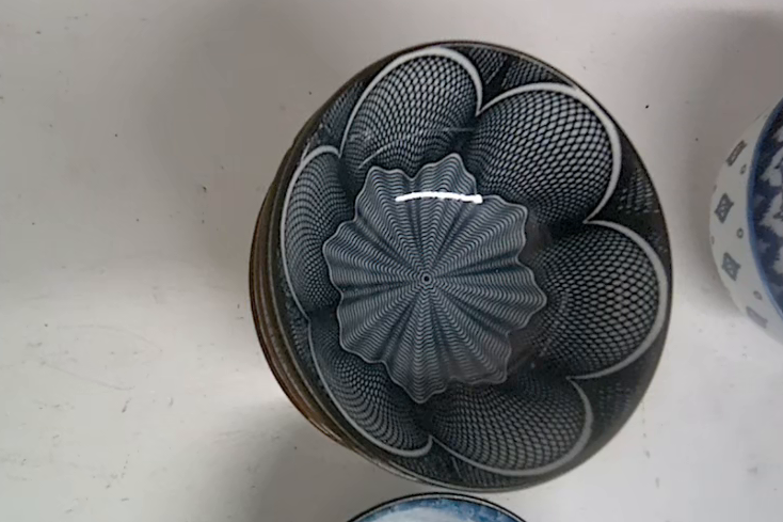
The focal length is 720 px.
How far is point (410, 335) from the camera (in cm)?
23.0
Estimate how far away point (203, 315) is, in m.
0.278
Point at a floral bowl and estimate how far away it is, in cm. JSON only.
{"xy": [457, 264], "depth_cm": 23.7}
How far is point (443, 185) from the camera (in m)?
0.234
